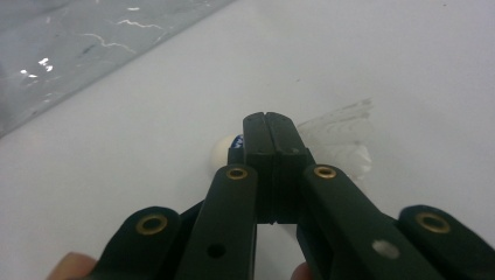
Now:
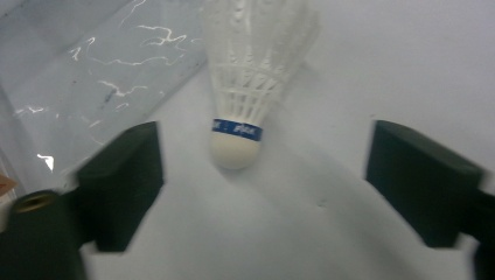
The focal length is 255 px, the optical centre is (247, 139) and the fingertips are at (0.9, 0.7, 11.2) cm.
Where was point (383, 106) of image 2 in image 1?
[307, 75]
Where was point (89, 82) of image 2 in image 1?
[71, 37]
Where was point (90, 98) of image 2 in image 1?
[69, 49]
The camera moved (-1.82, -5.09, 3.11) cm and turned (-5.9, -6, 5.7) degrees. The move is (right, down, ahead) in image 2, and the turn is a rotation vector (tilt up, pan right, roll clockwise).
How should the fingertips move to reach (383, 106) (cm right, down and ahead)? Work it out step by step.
Match in image 1: (307, 75)
Lens distortion: small
Without the rotation = (307, 75) rotated by (5.9, 6, -5.7) degrees = (330, 36)
Parallax in y = 36 - 106 = -70 px
Pixels from centre = 36 - 139 = -103 px
Depth = (focal length × move down - pixels from centre × move ahead) / parallax = (255 × (-5.09) - (-103) × 3.11) / (-70) = (-1297.95 - (-320.33)) / (-70) = -977.62 / (-70) = 14.0 cm
Right of the camera = (x - centre x) × depth / focal length = (383 - 247) × 14.0 / 255 = 7.5 cm
Down from the camera = (y - centre y) × depth / focal length = (106 - 139) × 14.0 / 255 = -1.8 cm
From the fingertips = (right, down, depth) - fingertips = (7.5, -1.8, 14.0) - (0.9, 0.7, 11.2) = (6.6, -2.5, 2.8) cm
If I closed now, would that point be between the fingertips? no
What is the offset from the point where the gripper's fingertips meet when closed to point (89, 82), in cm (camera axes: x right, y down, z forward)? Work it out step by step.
Match in image 1: (71, 37)
Lens distortion: small
Without the rotation = (71, 37) rotated by (5.9, 6, -5.7) degrees = (91, 30)
Parallax in y = 30 - 82 = -52 px
Pixels from centre = 30 - 139 = -109 px
Depth = (focal length × move down - pixels from centre × move ahead) / parallax = (255 × (-5.09) - (-109) × 3.11) / (-52) = (-1297.95 - (-338.99)) / (-52) = -958.96 / (-52) = 18.4 cm
Right of the camera ≈ -11.5 cm
Down from the camera ≈ -4.2 cm
From the fingertips = (right, down, depth) - fingertips = (-11.5, -4.2, 18.4) - (0.9, 0.7, 11.2) = (-12.4, -4.9, 7.2) cm
If I closed now, would that point be between the fingertips? no
